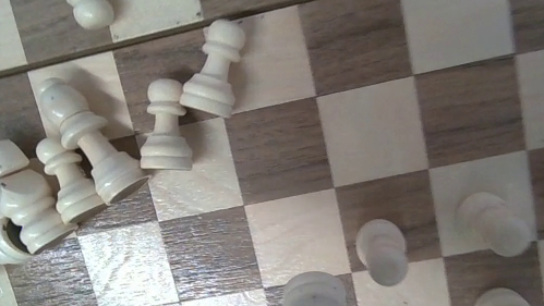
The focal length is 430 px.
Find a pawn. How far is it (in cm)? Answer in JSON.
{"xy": [208, 92], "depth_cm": 12.2}
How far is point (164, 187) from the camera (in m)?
0.144
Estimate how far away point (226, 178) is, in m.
0.141
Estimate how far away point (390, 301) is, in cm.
14.5
